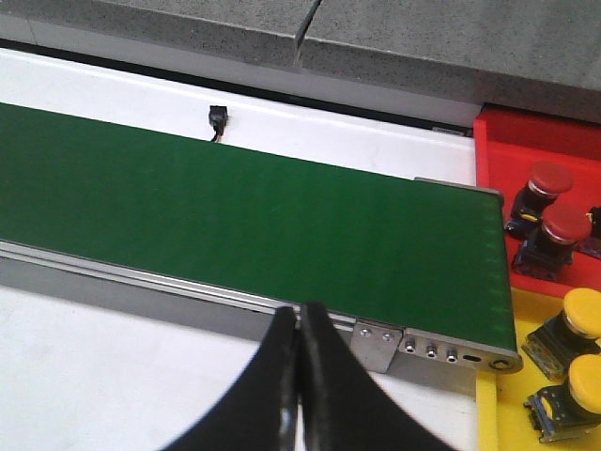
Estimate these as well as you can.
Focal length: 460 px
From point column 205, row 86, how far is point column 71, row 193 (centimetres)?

28.1 centimetres.

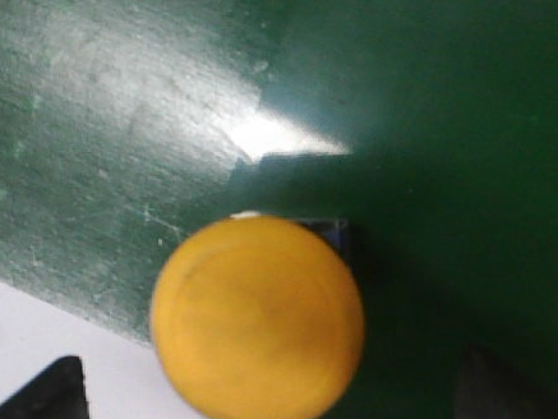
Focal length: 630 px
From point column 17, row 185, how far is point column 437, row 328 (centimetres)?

13.0 centimetres.

